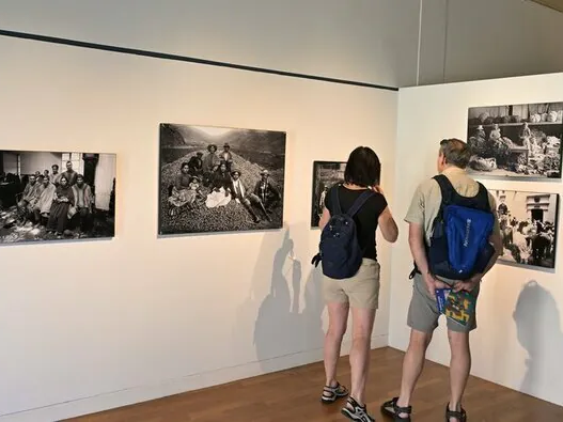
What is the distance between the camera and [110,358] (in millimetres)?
3747

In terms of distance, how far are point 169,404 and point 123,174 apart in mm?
1523

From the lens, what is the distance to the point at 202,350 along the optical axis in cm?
417

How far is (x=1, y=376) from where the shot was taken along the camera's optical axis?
335 cm

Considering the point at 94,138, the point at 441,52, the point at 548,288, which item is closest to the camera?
the point at 94,138

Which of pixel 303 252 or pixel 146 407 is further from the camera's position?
pixel 303 252

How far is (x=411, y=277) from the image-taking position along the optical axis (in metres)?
3.71

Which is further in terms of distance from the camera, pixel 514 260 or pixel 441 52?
pixel 441 52

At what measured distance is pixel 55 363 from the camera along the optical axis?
3540 millimetres

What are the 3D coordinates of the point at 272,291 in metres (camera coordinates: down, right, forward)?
(0.61, -0.07, 4.53)

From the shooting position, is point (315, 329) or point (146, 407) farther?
point (315, 329)

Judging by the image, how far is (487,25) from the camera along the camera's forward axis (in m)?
5.88

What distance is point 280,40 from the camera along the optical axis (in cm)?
439

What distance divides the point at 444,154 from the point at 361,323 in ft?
3.67

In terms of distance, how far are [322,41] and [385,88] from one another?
0.80 metres

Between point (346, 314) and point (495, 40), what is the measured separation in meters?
3.60

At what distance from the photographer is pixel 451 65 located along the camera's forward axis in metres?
5.61

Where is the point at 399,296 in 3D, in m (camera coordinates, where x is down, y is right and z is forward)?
(0.74, 1.01, 5.24)

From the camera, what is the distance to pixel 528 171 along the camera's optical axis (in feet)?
14.1

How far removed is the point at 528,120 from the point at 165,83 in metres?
2.51

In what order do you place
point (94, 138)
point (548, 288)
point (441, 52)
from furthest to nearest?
1. point (441, 52)
2. point (548, 288)
3. point (94, 138)

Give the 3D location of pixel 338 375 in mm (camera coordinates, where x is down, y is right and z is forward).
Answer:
(1241, 425, 4558)

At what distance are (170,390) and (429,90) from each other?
10.1 feet
